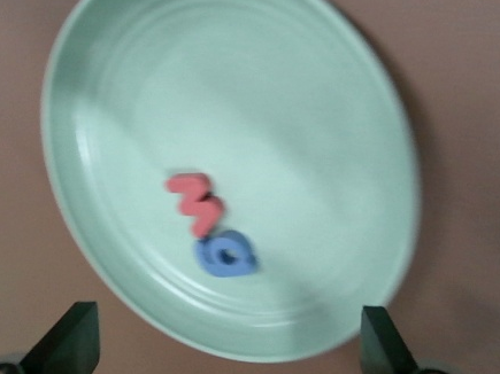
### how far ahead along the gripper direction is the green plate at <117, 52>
7.6 centimetres

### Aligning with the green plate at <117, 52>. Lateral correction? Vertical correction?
6.3 centimetres left / 11.2 centimetres up

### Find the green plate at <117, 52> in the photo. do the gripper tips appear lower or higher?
lower

